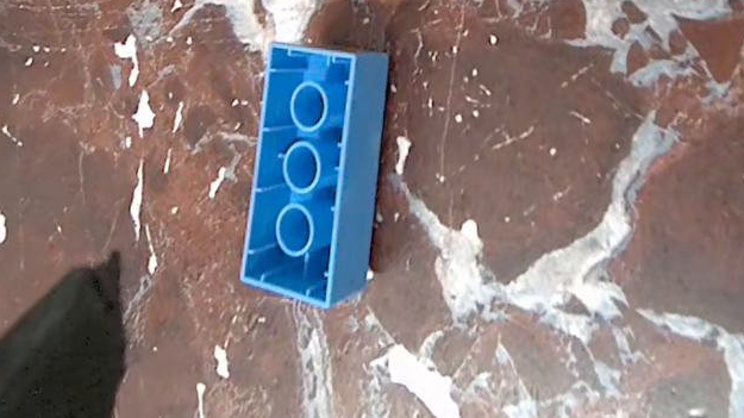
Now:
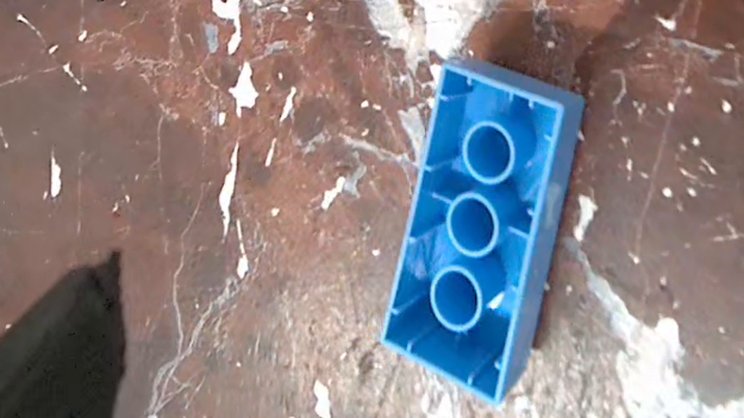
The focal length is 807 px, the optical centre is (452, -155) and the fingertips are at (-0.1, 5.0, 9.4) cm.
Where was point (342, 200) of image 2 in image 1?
[224, 187]
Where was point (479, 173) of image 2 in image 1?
[303, 125]
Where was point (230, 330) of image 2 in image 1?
[146, 321]
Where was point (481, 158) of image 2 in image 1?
[304, 113]
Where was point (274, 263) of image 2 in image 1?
[176, 254]
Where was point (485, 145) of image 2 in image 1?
[305, 102]
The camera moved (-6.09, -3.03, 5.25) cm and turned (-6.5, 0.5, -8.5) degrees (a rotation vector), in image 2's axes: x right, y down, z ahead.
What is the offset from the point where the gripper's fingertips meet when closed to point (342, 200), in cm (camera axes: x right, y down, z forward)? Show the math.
In image 1: (224, 187)
Lens distortion: small
With the camera's turn undone = (224, 187) rotated by (6.5, -0.5, 8.5) degrees = (185, 49)
Parallax in x = 185 - 342 = -157 px
Pixels from centre = 185 - 452 = -267 px
Depth = (focal length * move right - pixels from centre * move ahead) / parallax = (807 * (-6.09) - (-267) * 5.25) / (-157) = (-4914.63 - (-1401.75)) / (-157) = -3512.88 / (-157) = 22.4 cm
Right of the camera ~ -3.0 cm
Down from the camera ~ 9.2 cm
Offset = (right, down, depth) - fingertips = (-3.0, 9.2, 22.4) - (-0.1, 5.0, 9.4) = (-2.9, 4.2, 13.0) cm
Would the fingertips close on that exact spot? no
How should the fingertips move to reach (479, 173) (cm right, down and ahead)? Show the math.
In image 1: (303, 125)
Lens distortion: small
With the camera's turn undone = (303, 125) rotated by (6.5, -0.5, 8.5) degrees = (268, 2)
Parallax in x = 268 - 479 = -211 px
Pixels from centre = 268 - 452 = -184 px
Depth = (focal length * move right - pixels from centre * move ahead) / parallax = (807 * (-6.09) - (-184) * 5.25) / (-211) = (-4914.63 - (-966)) / (-211) = -3948.63 / (-211) = 18.7 cm
Right of the camera ~ 0.6 cm
Down from the camera ~ 7.1 cm
Offset = (right, down, depth) - fingertips = (0.6, 7.1, 18.7) - (-0.1, 5.0, 9.4) = (0.7, 2.1, 9.3) cm
Would the fingertips close on that exact spot? no
